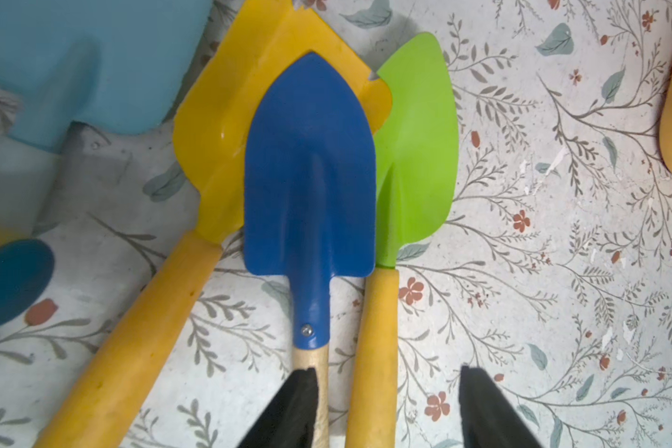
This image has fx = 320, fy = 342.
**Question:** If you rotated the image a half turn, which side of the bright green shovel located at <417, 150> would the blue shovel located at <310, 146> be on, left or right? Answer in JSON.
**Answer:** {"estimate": "right"}

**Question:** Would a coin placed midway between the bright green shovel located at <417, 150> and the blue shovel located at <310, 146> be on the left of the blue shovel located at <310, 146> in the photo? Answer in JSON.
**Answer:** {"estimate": "no"}

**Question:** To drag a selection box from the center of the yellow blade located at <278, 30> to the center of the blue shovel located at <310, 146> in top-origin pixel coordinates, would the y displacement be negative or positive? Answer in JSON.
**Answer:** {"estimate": "positive"}

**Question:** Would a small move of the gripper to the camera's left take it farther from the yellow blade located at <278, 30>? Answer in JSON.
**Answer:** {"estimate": "no"}

